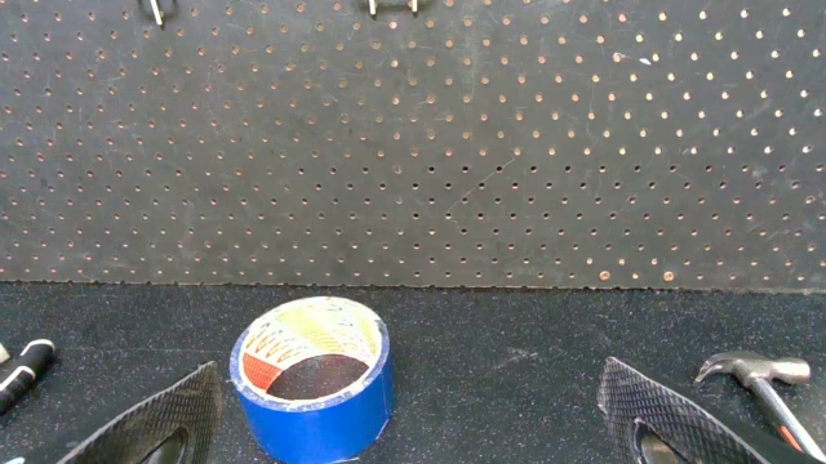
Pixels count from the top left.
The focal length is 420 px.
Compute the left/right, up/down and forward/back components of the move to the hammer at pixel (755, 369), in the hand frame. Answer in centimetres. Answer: The gripper-frame move from the fingertips to the hammer at pixel (755, 369) is 21.1 cm right, 12.2 cm down and 12.0 cm forward.
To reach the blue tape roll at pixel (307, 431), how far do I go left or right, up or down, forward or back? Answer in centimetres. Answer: Seen from the gripper's frame, the fingertips reach the blue tape roll at pixel (307, 431) by moving 5.5 cm left, 11.8 cm down and 7.0 cm forward.
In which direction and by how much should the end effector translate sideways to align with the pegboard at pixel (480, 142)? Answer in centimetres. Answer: The left/right gap between the gripper fingers and the pegboard at pixel (480, 142) measures 4.8 cm right.
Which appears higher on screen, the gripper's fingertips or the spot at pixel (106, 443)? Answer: In the camera image, the gripper's fingertips appear higher than the spot at pixel (106, 443).
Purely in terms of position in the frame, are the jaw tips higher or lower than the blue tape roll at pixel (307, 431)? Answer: In the frame, the jaw tips appear higher than the blue tape roll at pixel (307, 431).
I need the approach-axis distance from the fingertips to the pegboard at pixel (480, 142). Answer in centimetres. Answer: Along the tool axis, the pegboard at pixel (480, 142) sits beyond the tool tip by 24.1 cm.
